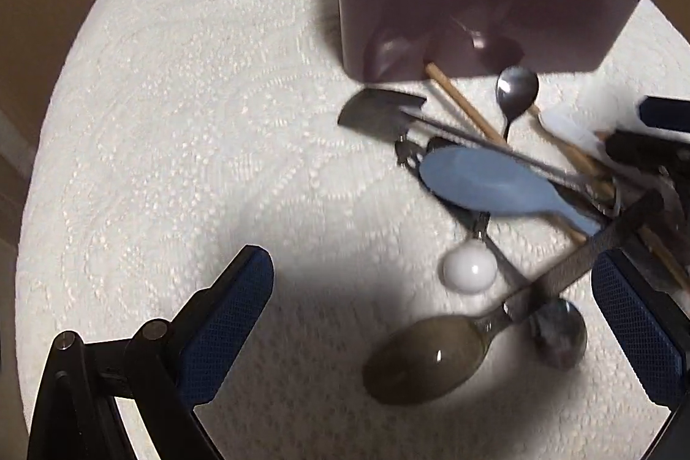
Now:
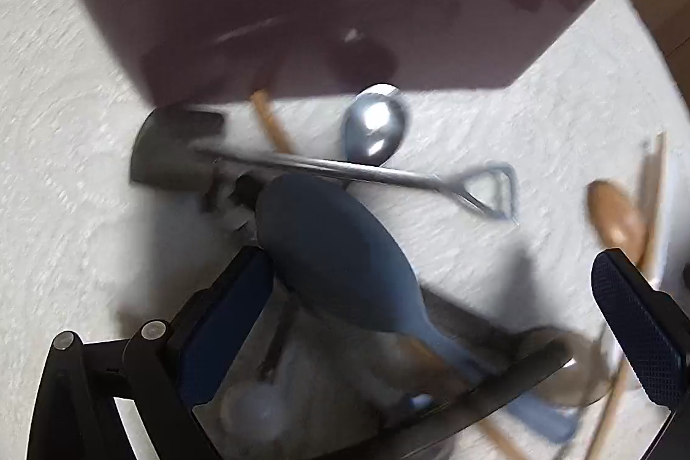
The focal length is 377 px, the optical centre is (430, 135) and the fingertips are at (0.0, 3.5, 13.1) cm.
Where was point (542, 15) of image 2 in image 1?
[606, 19]
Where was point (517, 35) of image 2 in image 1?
[593, 34]
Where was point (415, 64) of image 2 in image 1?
[534, 53]
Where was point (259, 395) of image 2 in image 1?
[470, 257]
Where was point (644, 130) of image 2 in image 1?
out of view
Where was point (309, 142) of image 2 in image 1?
[479, 104]
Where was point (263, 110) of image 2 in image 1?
[448, 85]
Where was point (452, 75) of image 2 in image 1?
[558, 60]
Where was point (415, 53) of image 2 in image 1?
[534, 45]
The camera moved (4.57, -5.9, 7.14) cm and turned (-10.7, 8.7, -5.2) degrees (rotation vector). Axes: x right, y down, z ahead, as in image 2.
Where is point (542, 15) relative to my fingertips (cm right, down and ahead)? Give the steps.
Same point in image 1: (606, 19)
Lens distortion: too large to triangulate
Estimated depth ≈ 11.2 cm
Right of the camera ≈ 3.6 cm
Down from the camera ≈ -3.8 cm
From the fingertips = (right, down, depth) - fingertips = (3.6, -3.8, 11.2) - (0.0, 3.5, 13.1) = (3.6, -7.3, -1.9) cm
Is that point where the fingertips would close? no
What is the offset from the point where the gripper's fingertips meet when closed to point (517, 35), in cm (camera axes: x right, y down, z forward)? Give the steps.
Same point in image 1: (593, 34)
Lens distortion: too large to triangulate
Estimated depth ≈ 12.3 cm
Right of the camera ≈ 3.0 cm
Down from the camera ≈ -3.4 cm
From the fingertips = (right, down, depth) - fingertips = (3.0, -3.4, 12.3) - (0.0, 3.5, 13.1) = (3.0, -6.9, -0.8) cm
Is that point where the fingertips would close? no
